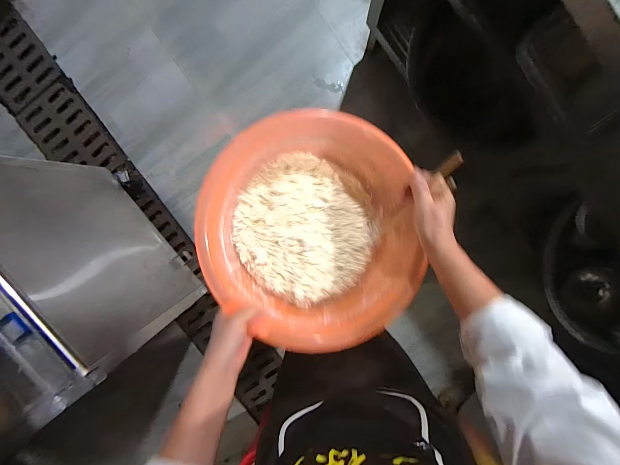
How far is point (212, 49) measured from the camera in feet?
3.653

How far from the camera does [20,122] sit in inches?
44.22

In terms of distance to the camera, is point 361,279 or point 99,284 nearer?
point 361,279

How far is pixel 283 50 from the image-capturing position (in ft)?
3.635

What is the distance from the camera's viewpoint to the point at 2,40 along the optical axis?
1086mm

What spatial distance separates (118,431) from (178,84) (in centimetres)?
181.5

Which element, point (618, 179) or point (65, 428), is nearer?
point (618, 179)

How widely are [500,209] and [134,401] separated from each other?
6.818ft

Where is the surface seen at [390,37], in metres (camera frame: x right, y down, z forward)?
(0.255, -0.622, 0.890)

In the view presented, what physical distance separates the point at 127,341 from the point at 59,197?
450 mm

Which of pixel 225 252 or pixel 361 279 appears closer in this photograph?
pixel 225 252

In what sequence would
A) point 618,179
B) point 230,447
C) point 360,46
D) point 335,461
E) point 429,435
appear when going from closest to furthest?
point 335,461
point 429,435
point 618,179
point 360,46
point 230,447

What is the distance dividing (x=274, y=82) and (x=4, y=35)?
1052mm

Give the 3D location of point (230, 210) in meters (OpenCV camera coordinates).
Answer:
(-0.141, -0.039, 0.495)

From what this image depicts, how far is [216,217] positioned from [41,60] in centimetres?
131.1

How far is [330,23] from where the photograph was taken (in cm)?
108.4

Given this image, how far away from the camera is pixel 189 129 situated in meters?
1.175

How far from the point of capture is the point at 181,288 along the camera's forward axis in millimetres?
1010

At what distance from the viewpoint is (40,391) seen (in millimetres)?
507

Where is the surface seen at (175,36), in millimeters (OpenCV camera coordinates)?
(-532, -776, 1108)

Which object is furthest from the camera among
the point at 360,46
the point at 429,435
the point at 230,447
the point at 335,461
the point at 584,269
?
the point at 230,447

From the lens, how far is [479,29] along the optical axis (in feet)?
2.176

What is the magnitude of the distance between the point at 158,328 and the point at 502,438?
85.2 cm
